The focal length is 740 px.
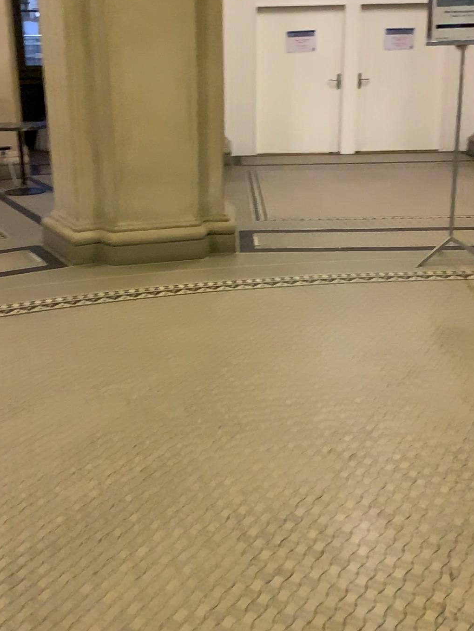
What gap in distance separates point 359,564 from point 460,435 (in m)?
0.86

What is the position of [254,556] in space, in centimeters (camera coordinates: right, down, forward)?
(5, 69, 217)

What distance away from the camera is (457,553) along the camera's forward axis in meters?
2.17

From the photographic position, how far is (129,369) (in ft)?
11.2

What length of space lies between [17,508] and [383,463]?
1.23 meters

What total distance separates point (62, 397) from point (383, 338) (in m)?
1.60

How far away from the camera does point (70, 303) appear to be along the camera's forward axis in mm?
4269

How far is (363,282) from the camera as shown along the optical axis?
4.58m

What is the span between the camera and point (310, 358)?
350 cm

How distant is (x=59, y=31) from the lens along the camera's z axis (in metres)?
4.71

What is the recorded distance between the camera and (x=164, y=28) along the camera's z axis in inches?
186

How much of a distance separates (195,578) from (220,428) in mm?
848

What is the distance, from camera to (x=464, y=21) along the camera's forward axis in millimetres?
4691

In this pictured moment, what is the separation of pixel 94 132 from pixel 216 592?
11.6ft

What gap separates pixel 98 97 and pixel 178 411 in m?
2.62

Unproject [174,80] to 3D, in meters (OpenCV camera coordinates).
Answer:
(-0.42, -1.58, 4.86)

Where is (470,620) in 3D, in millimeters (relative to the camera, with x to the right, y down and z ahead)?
(585, 761, 1933)

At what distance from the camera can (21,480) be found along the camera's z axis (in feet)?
8.29
